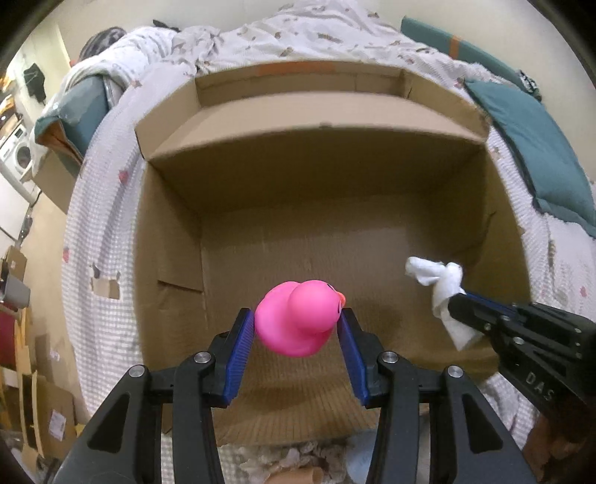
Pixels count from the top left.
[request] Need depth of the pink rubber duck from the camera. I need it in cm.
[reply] 10.6 centimeters
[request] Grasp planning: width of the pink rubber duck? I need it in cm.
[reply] 4.1 centimeters
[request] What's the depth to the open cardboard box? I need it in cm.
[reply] 19.3 centimeters
